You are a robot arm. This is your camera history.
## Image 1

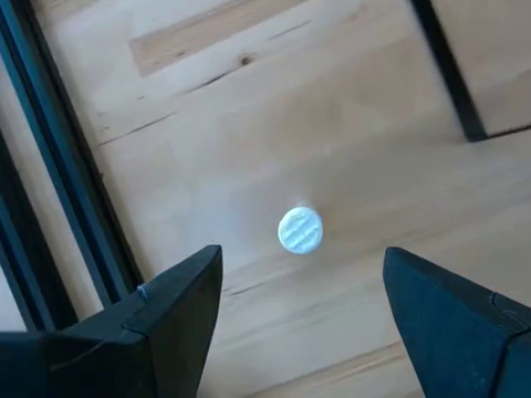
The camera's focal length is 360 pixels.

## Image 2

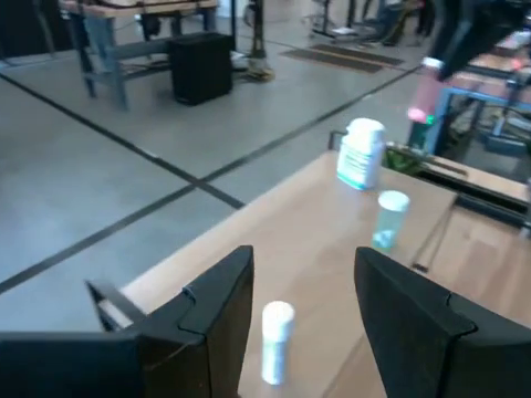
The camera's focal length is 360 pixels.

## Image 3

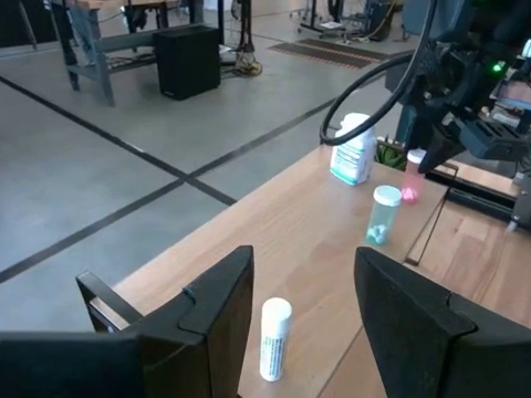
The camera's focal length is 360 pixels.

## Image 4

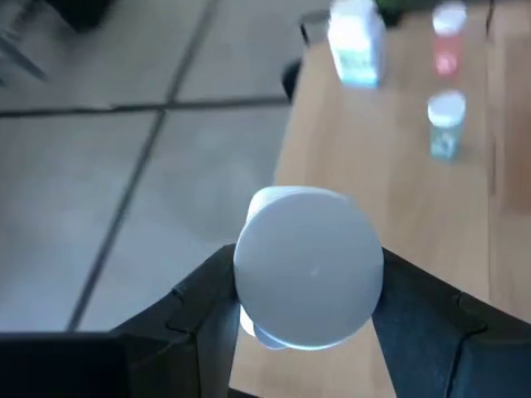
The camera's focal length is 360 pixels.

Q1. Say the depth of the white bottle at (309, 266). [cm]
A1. 8.4 cm

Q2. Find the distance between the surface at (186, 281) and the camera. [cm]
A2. 8.0 cm

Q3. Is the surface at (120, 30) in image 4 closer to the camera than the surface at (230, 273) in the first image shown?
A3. no

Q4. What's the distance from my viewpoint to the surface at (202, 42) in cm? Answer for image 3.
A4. 301.8 cm

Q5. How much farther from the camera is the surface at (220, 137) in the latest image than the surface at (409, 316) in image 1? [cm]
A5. 166.4 cm

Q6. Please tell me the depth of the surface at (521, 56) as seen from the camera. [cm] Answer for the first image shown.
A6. 19.9 cm

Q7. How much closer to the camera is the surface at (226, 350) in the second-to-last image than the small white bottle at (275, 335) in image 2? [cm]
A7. 15.4 cm

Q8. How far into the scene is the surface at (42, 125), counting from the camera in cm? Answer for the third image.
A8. 268.0 cm

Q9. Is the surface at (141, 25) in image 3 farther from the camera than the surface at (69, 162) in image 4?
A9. yes

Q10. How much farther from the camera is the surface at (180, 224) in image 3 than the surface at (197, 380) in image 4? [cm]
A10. 176.8 cm

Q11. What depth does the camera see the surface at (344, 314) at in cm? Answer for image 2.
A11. 30.8 cm

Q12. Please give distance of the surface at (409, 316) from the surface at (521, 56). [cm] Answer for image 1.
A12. 19.1 cm

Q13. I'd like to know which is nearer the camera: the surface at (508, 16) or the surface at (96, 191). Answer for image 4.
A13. the surface at (508, 16)

